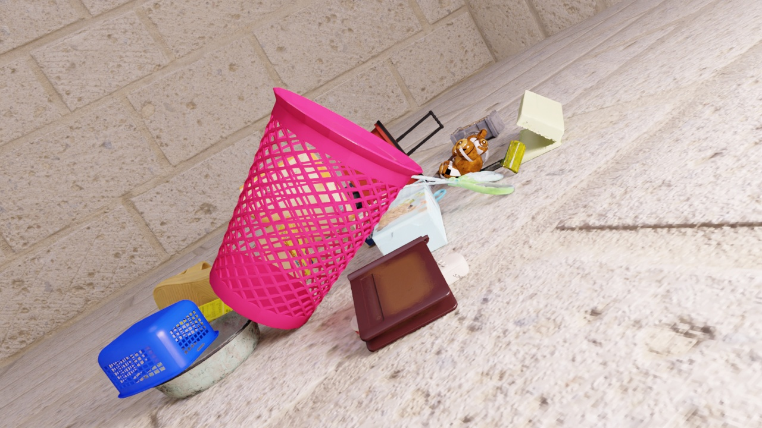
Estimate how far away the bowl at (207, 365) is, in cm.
66.3
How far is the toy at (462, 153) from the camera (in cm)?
88.8
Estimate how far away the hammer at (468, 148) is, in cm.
100.8
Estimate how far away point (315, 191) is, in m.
0.963
